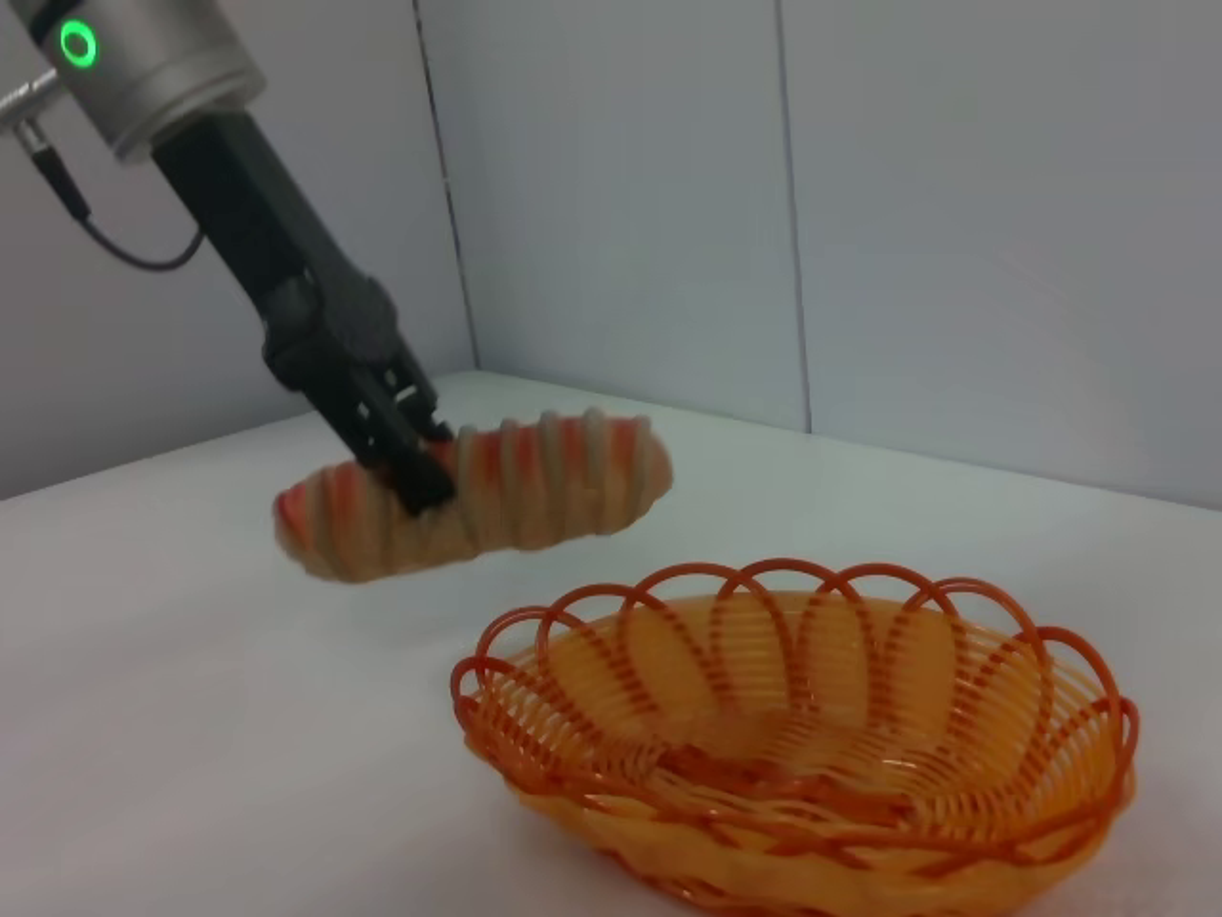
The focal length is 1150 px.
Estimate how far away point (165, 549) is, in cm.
65.0
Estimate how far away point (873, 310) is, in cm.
62.8
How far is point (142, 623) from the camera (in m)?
0.548
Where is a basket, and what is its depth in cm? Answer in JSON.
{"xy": [802, 736], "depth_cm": 36.5}
